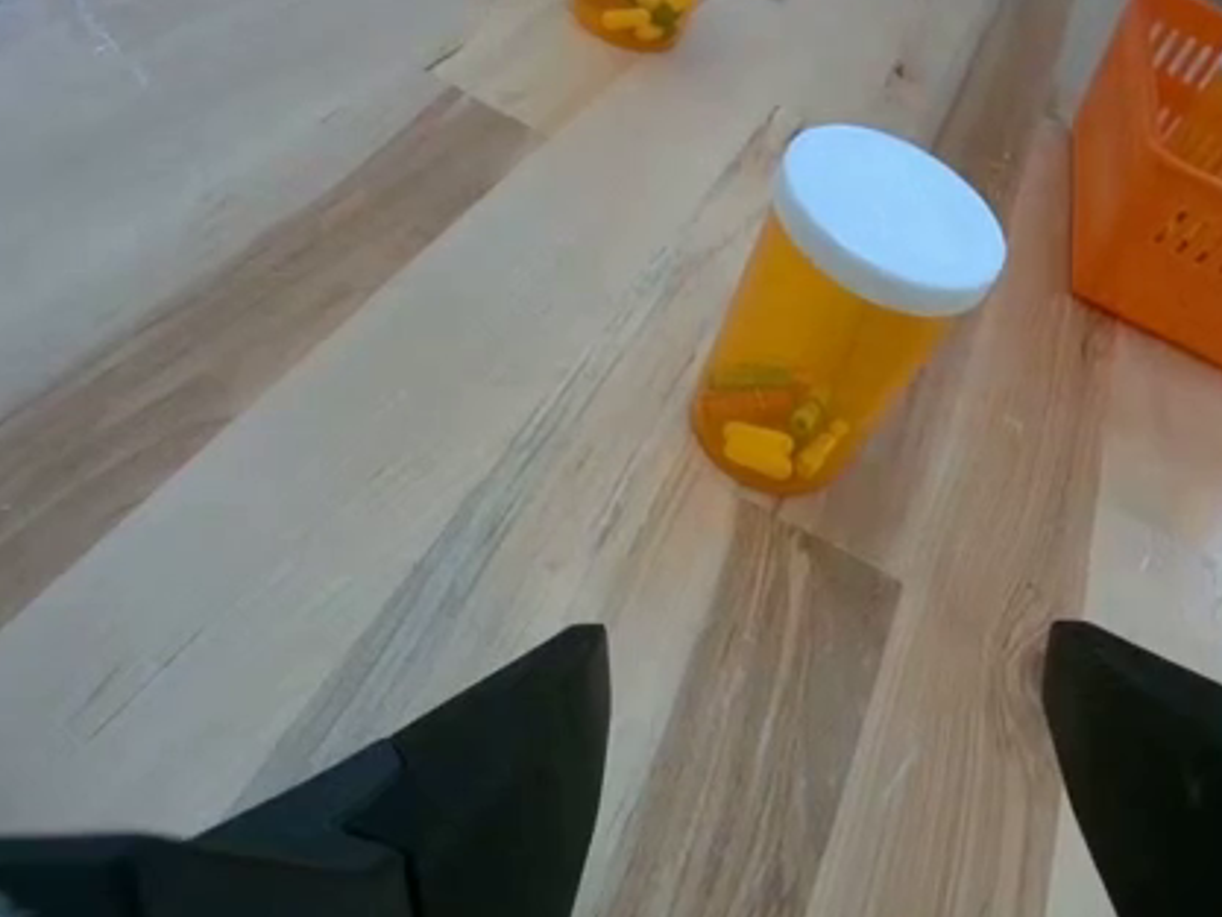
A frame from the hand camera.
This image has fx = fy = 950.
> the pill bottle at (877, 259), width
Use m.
0.038 m wide.
